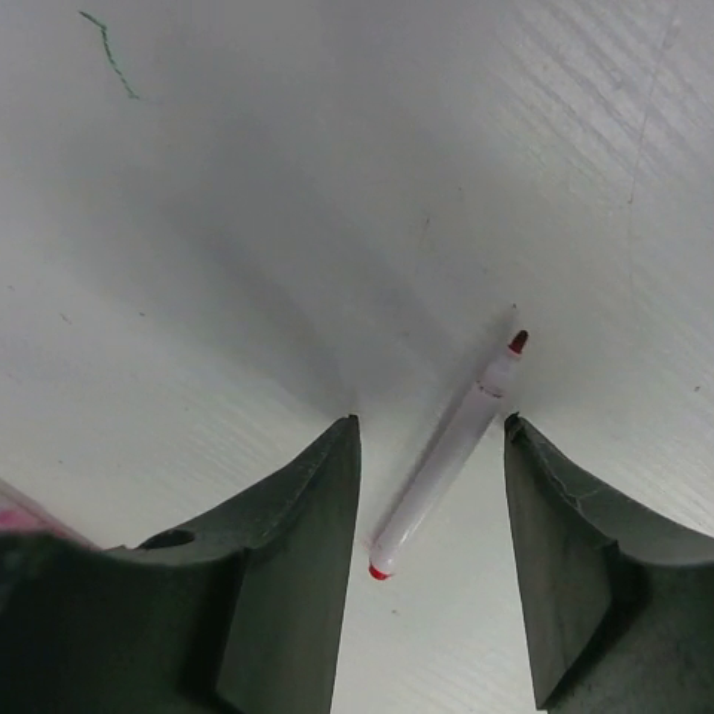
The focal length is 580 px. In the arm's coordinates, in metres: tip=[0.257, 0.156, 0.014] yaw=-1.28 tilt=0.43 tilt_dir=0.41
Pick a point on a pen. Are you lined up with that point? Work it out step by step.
Pen: at (444, 461)
Going straight down, the gripper lands at: (432, 415)
Gap right in the image ≈ 0.003 m
Gap up in the image ≈ -0.014 m
Image right, in the arm's axes = (cos(yaw), sin(yaw)) = (cos(-1.28), sin(-1.28)) = (0.287, -0.958)
Image up, in the arm's axes = (-sin(yaw), cos(yaw)) = (0.958, 0.287)
Move = gap right × image right + gap up × image up = 0.003 × (0.287, -0.958) + (-0.014) × (0.958, 0.287) = (-0.013, -0.007) m
New position = tip + move = (0.257, 0.156) + (-0.013, -0.007) = (0.244, 0.149) m
Distance to move = √((-0.013)² + (-0.007)²) = 0.015 m
Lined up (within 0.02 m)? 0.015 < 0.02, so yes
